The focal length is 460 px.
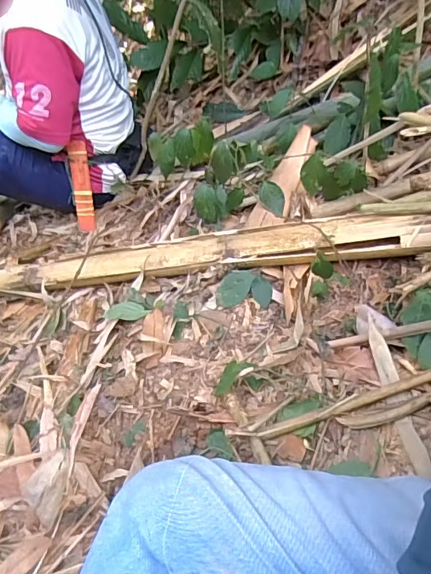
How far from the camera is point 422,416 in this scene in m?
0.589

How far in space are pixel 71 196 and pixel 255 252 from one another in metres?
0.636

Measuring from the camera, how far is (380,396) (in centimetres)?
61.2

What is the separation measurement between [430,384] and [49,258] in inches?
34.50

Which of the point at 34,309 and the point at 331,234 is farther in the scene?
the point at 34,309

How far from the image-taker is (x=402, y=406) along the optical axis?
602 millimetres

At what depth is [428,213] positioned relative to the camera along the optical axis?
759 mm

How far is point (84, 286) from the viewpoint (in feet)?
3.275

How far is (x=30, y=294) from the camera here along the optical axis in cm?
102.1

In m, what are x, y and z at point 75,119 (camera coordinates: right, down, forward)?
(-0.351, -0.420, 1.168)

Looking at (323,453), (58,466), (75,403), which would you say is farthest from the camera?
(75,403)

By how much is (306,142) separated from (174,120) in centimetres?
70.6

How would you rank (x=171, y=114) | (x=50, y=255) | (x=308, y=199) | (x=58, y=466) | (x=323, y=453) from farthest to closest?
(x=171, y=114) → (x=50, y=255) → (x=308, y=199) → (x=323, y=453) → (x=58, y=466)

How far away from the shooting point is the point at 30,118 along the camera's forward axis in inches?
42.15

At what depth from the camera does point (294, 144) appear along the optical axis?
0.960 meters

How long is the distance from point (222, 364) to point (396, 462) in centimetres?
28.9

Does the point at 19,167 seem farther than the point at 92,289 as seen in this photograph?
Yes

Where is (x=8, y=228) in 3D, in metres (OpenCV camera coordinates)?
(-0.633, -0.177, 1.425)

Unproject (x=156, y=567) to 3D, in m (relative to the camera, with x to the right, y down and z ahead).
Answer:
(-0.057, 0.274, 0.450)

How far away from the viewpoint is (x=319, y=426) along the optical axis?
617 millimetres

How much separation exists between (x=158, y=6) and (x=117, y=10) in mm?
166

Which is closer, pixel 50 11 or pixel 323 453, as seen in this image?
pixel 323 453

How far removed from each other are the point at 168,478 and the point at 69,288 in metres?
0.624
